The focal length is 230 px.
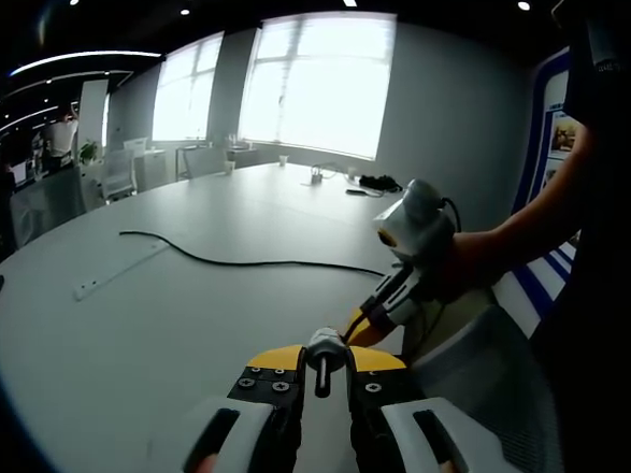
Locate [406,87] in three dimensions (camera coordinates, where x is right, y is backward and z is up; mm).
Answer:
(906, -1817, 1531)

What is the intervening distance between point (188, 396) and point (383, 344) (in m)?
0.306

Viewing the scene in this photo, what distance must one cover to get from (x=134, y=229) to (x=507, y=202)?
9.143 feet

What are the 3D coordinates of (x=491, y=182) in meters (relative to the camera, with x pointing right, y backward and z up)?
(1.759, -1.733, 0.571)

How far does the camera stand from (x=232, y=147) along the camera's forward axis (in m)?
2.731

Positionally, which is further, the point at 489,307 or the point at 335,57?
the point at 335,57

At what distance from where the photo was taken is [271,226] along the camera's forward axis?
27.83 inches

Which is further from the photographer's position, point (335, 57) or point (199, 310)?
point (335, 57)

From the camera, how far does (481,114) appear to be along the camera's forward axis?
1565 mm

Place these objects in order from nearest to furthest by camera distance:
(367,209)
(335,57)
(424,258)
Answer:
(424,258) → (367,209) → (335,57)

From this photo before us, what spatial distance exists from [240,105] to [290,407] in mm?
3358

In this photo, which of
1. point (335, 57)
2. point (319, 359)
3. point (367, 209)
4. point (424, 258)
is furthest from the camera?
point (335, 57)

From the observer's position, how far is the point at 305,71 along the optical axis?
7.286ft

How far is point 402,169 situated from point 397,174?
82 millimetres

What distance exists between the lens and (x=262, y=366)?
0.284 ft

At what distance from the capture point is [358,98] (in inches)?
83.71

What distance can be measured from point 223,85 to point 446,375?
147.98 inches

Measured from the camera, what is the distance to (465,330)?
8.97 inches

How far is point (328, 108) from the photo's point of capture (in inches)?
90.47

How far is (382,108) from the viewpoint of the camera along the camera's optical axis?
2065mm

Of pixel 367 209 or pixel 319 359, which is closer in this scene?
pixel 319 359

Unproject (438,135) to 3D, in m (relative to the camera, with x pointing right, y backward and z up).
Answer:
(1.201, -1.864, 1.015)

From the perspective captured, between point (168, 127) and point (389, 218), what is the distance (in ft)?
15.256
